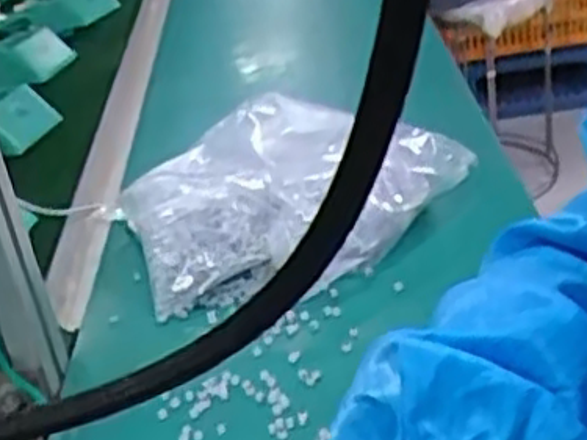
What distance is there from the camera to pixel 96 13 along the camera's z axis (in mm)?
1137

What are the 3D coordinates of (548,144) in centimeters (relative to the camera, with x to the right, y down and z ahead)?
(58.6, -17.3, 220.5)

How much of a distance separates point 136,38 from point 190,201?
0.519m

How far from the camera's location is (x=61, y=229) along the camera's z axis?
725 millimetres

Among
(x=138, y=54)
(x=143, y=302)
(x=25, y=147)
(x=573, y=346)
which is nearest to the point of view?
(x=573, y=346)

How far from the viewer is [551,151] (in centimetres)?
220.5

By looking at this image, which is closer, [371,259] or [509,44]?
[371,259]

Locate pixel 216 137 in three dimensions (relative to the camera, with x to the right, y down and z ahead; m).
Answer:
(-0.055, -0.060, 0.688)

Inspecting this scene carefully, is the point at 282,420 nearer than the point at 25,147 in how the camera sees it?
Yes

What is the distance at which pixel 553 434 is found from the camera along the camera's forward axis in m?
0.271

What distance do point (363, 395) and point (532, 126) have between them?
6.650ft

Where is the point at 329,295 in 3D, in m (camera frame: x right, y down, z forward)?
(0.022, 0.046, 0.584)

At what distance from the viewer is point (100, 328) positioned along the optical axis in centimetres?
58.8

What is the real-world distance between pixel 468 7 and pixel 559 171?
49.0cm

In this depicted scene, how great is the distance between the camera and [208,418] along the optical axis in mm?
503

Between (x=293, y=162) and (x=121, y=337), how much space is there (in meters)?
0.180

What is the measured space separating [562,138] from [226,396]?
1.862m

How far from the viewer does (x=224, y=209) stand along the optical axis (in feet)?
2.054

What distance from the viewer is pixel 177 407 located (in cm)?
51.4

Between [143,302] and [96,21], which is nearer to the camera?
[143,302]

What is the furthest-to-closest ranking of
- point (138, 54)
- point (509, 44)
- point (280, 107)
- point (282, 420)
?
point (509, 44)
point (138, 54)
point (280, 107)
point (282, 420)

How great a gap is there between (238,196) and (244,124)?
0.090 metres

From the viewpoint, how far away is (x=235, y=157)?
2.231 feet
